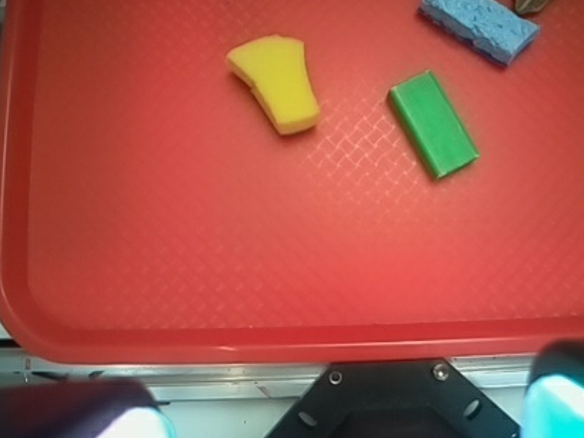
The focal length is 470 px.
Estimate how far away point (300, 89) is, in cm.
28.9
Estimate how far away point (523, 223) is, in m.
0.296
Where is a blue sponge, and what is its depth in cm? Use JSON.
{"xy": [479, 19], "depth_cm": 29.6}
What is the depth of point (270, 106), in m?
0.287
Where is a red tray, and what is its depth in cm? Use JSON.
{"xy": [320, 343], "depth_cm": 27.1}
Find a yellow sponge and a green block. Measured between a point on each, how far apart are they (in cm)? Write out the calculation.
Yellow sponge: pixel (277, 82), depth ≈ 28.9 cm
Green block: pixel (433, 124), depth ≈ 29.2 cm
Offset across the image ≈ 10.0 cm
Depth offset = 29.2 - 28.9 = 0.3 cm
Distance = √(offset across the image² + depth offset²) = √(10.0² + 0.3²) = 10.0 cm
